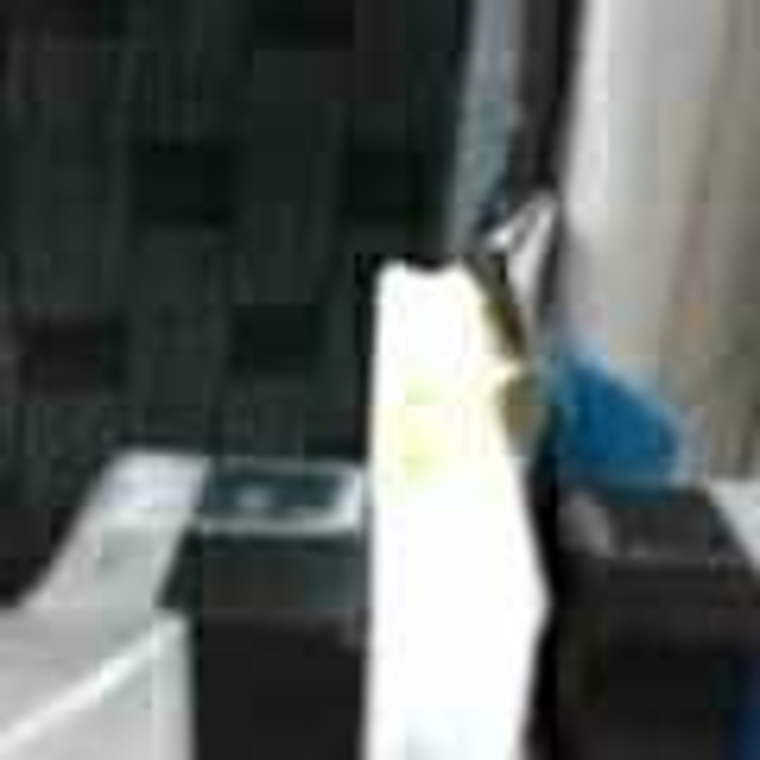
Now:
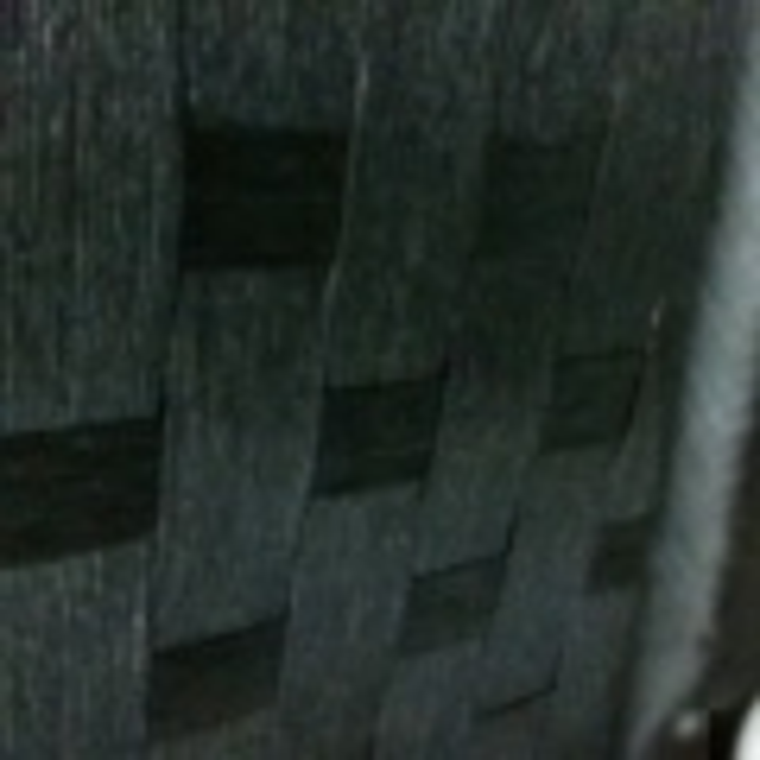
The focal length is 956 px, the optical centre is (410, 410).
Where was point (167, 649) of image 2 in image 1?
[29, 320]
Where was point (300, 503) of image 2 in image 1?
[125, 225]
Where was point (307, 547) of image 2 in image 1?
[136, 263]
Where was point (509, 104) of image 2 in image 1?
out of view
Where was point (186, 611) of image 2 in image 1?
[41, 294]
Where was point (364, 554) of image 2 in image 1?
[188, 278]
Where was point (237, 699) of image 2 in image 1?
[93, 375]
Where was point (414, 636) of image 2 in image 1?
[245, 357]
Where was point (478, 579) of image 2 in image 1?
[298, 320]
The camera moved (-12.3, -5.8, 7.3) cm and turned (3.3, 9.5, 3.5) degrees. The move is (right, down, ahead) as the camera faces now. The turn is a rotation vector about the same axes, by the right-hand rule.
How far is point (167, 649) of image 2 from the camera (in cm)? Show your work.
In image 1: (29, 320)
Lens distortion: small
Corrected for the turn = (29, 320) rotated by (-3.3, -9.5, -3.5) degrees = (-172, 400)
Shift in x = -172 - 167 = -339 px
Pixels from centre = -172 - 410 = -582 px
Depth = (focal length * move right - pixels from centre * move ahead) / shift = (956 * (-12.3) - (-582) * 7.3) / (-339) = (-11758.8 - (-4248.6)) / (-339) = -7510.2 / (-339) = 22.2 cm
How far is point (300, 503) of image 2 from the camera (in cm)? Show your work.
In image 1: (125, 225)
Lens distortion: small
Corrected for the turn = (125, 225) rotated by (-3.3, -9.5, -3.5) degrees = (-65, 295)
Shift in x = -65 - 300 = -365 px
Pixels from centre = -65 - 410 = -475 px
Depth = (focal length * move right - pixels from centre * move ahead) / shift = (956 * (-12.3) - (-475) * 7.3) / (-365) = (-11758.8 - (-3467.5)) / (-365) = -8291.3 / (-365) = 22.7 cm
